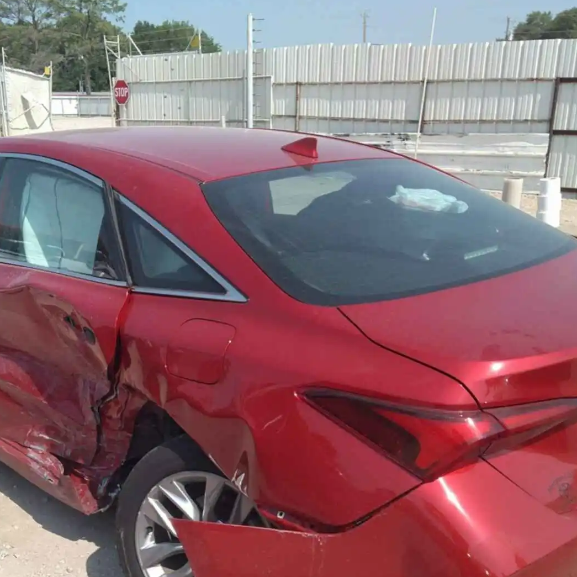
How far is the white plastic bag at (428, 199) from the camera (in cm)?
299.8
